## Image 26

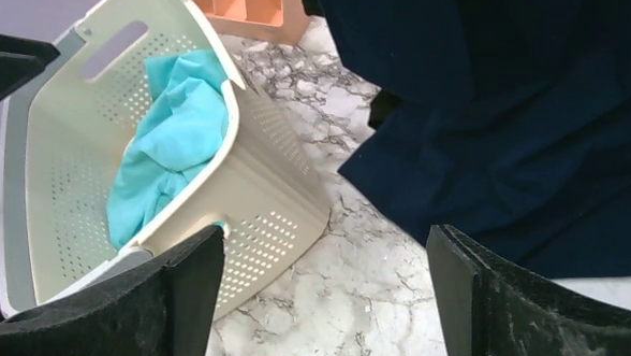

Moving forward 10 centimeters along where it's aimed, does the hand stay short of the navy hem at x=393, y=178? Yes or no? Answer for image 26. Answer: yes
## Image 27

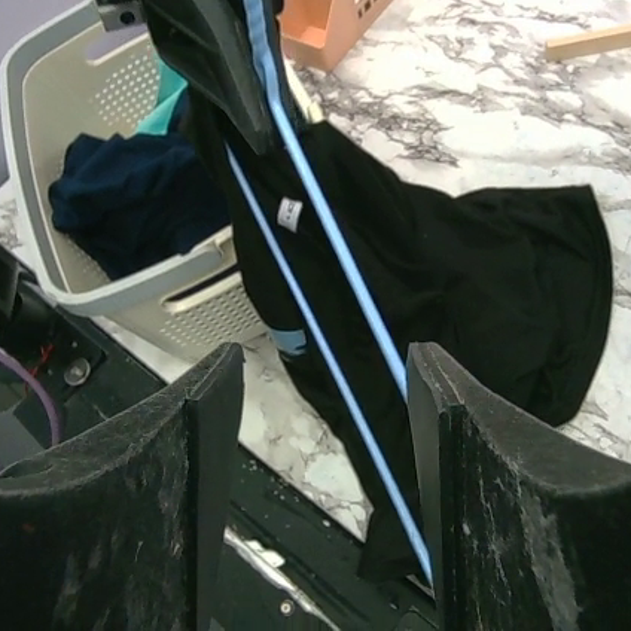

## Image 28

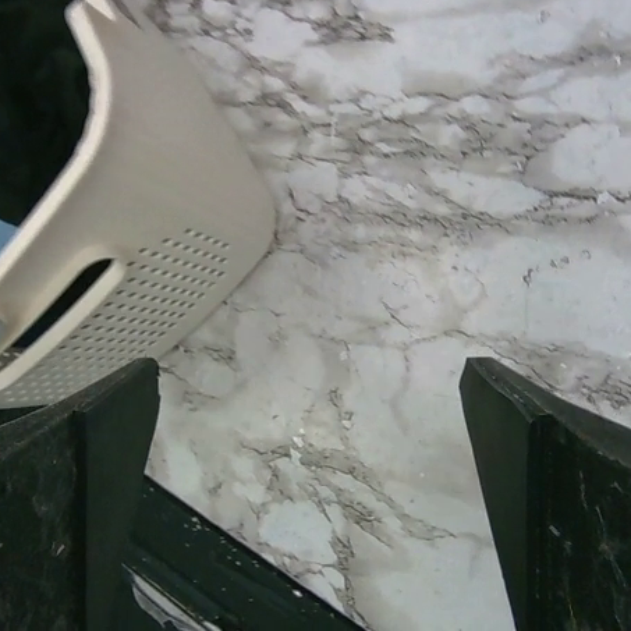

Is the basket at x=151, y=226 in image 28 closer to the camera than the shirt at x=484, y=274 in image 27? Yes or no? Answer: yes
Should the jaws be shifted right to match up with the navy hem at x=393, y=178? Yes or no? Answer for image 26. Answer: yes
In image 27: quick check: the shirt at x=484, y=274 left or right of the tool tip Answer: right
